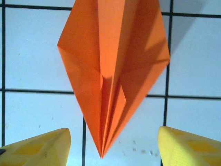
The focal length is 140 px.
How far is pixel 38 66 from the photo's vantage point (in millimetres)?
164

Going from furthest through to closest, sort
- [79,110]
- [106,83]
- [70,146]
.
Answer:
[79,110] → [106,83] → [70,146]

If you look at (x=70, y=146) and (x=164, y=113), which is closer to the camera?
(x=70, y=146)

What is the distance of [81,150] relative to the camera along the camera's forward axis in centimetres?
17.0

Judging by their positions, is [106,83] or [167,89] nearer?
[106,83]

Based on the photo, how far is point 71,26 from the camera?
0.137 meters

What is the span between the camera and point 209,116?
0.171 meters

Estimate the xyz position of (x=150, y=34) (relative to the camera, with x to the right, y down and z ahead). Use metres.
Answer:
(0.043, -0.054, 0.148)

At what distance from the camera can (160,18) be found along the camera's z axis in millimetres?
147

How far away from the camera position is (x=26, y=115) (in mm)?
167

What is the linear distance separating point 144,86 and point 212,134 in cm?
11.2

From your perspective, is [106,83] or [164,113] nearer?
[106,83]

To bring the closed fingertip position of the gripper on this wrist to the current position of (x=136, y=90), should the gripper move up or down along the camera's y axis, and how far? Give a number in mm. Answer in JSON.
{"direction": "up", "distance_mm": 27}

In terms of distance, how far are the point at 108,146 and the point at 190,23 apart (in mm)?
176

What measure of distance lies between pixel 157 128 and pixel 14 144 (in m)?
0.149

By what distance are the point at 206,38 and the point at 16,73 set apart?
236 mm

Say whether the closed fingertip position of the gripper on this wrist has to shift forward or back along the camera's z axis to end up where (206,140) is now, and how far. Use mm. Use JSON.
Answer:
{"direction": "back", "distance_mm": 25}

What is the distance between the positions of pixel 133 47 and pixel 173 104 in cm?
8.7

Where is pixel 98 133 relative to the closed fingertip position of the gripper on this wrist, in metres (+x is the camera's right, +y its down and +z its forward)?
(-0.015, 0.020, 0.060)

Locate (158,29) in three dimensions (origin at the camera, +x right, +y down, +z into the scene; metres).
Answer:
(0.053, -0.060, 0.148)

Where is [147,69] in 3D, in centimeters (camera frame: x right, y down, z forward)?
(4.1, -1.6, 15.0)

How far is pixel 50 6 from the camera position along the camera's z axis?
160 mm

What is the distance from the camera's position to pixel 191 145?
0.070m

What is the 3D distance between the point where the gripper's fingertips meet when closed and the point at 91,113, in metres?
0.064

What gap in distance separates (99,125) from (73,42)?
0.093m

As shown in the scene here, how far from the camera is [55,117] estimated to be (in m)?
0.167

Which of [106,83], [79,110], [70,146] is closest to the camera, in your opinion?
[70,146]
